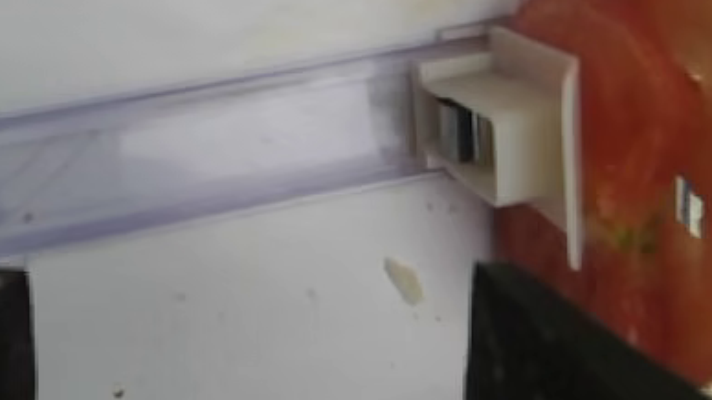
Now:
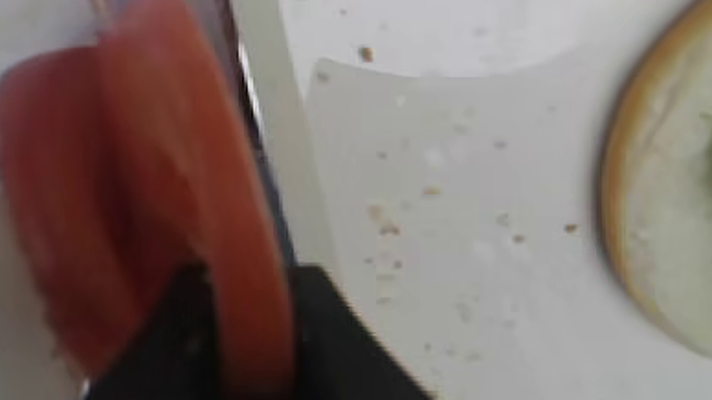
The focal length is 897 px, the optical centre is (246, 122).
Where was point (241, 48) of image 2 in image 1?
hidden
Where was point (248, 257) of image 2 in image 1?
moved
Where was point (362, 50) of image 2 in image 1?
hidden
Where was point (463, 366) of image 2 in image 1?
out of view
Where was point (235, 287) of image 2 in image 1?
moved
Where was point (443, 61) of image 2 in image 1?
out of view
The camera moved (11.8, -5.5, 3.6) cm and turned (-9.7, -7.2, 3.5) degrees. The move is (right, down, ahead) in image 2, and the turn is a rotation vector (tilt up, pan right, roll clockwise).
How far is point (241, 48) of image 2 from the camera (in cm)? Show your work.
Same point in image 1: hidden, so can't triangulate
Depth by eye ≈ 16.6 cm
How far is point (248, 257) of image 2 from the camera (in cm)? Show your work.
Same point in image 1: it moved, so can't triangulate
Depth by eye ≈ 9.5 cm
